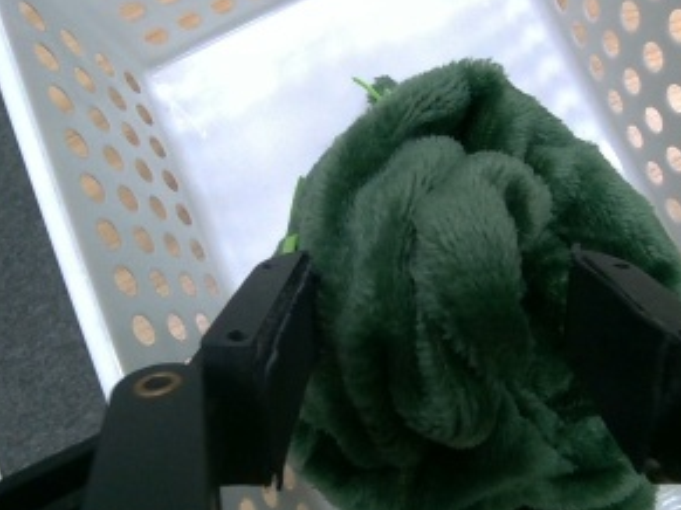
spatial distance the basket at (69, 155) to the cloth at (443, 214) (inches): 4.3
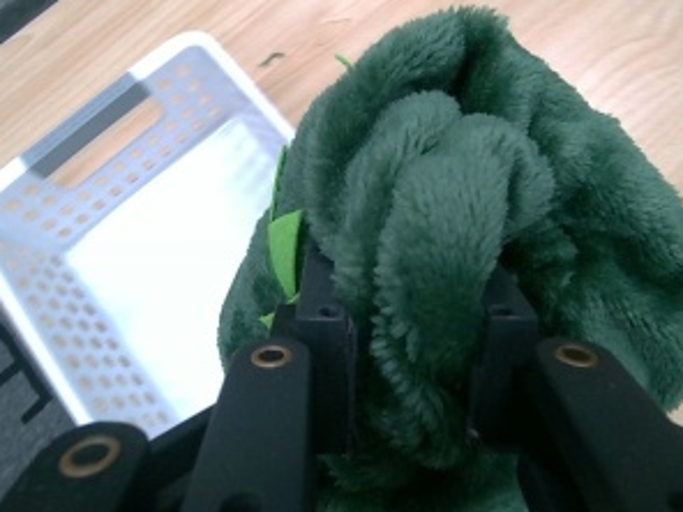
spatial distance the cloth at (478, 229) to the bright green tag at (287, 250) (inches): 1.6
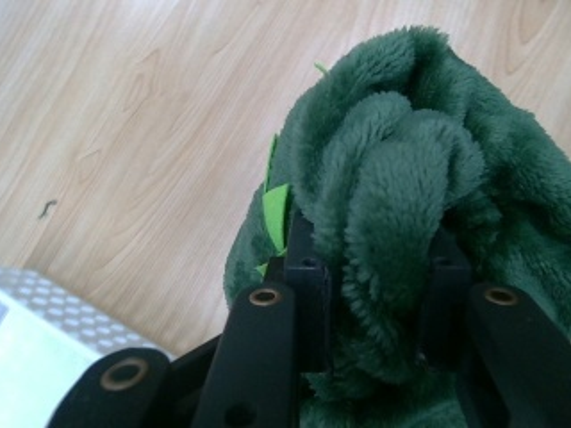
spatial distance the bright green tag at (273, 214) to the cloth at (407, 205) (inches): 1.5
